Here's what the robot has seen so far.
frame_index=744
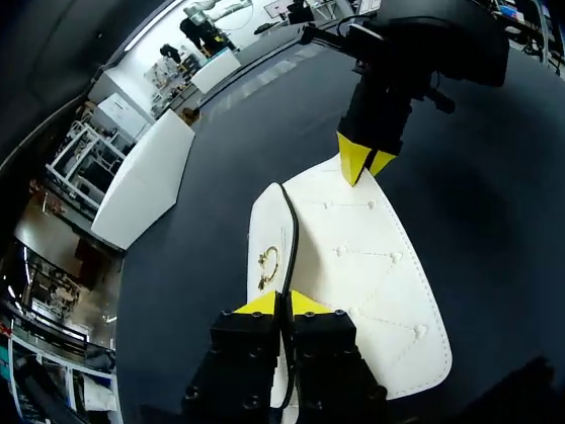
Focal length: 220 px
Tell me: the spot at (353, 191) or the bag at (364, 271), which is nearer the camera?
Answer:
bag at (364, 271)
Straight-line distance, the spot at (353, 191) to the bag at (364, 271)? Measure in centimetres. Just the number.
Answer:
7.2
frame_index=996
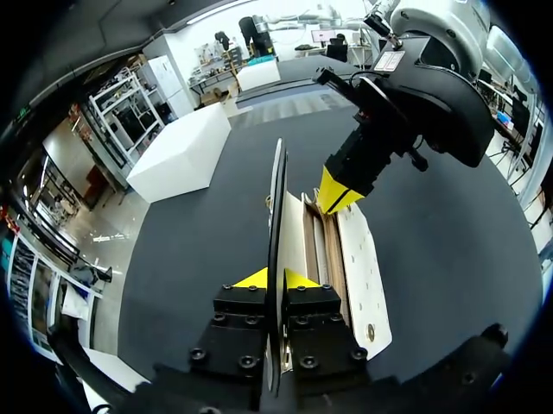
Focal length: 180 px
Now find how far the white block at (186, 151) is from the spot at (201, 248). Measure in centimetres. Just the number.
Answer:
26.0
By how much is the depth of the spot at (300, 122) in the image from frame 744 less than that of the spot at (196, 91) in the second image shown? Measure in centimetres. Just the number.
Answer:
374.9
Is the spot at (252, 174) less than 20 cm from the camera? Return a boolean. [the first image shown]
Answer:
False
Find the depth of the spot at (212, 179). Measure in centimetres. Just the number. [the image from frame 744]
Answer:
43.4
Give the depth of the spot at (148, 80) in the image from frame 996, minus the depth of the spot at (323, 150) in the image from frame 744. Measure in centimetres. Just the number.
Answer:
241.9
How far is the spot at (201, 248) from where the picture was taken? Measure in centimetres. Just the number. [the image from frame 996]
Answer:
39.6
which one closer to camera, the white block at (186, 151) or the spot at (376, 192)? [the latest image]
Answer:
spot at (376, 192)
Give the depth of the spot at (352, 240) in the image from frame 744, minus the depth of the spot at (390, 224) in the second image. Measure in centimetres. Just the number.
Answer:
-16.7
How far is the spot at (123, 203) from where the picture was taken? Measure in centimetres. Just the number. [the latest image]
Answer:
241.8
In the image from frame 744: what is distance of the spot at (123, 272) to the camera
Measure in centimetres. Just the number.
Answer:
48.5
